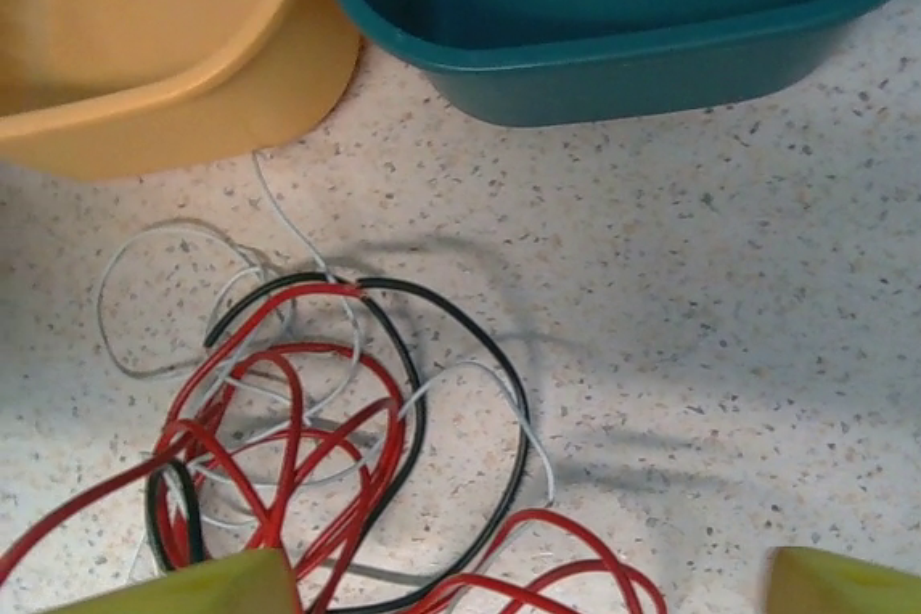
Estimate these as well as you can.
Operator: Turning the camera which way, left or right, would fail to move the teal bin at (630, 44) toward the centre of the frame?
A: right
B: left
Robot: B
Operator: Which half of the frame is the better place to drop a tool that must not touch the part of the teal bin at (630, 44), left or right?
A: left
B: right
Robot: A
